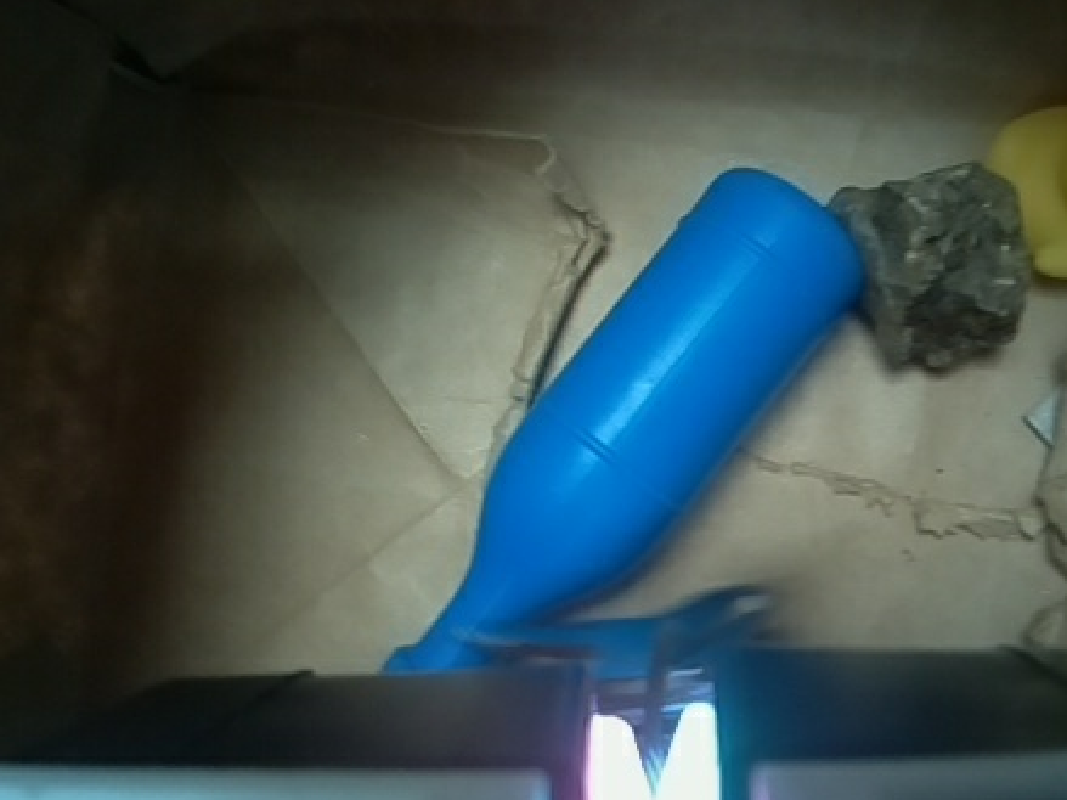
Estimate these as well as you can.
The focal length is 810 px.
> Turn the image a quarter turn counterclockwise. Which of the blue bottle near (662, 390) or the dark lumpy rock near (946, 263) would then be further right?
The blue bottle
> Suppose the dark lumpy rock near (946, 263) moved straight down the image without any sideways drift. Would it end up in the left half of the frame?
No
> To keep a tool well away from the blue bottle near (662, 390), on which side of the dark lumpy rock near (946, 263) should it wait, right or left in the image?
Right
